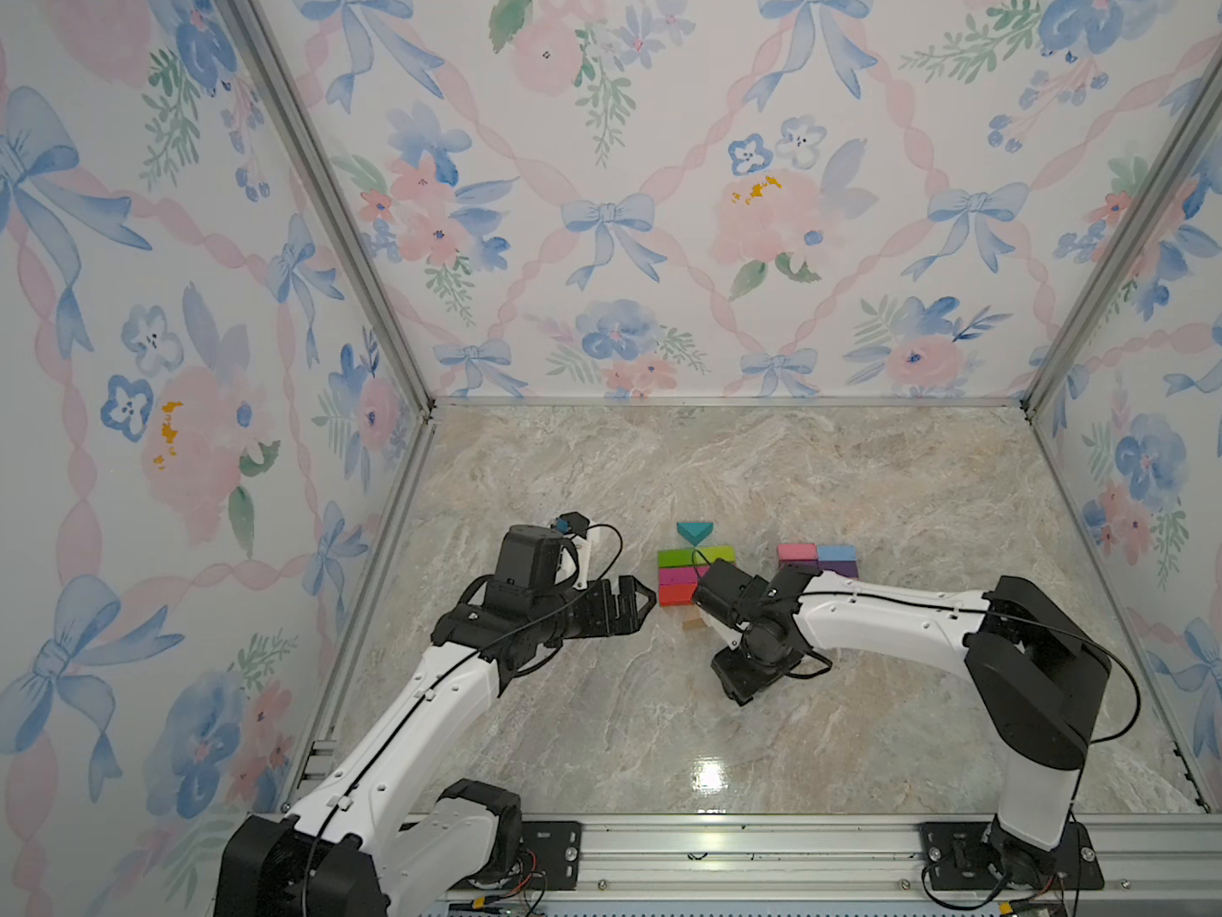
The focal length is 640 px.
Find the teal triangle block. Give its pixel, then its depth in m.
(693, 532), 1.023 m
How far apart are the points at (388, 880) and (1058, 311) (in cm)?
122.0
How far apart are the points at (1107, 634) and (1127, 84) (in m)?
0.756
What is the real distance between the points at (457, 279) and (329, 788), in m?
0.834
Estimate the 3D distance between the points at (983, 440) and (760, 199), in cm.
60.4
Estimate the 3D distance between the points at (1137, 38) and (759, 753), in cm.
102.1
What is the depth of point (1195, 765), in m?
0.874
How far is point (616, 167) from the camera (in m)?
0.922
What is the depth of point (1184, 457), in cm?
89.3
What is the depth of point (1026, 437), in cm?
118.5
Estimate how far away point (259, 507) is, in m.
0.788
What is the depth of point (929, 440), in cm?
118.1
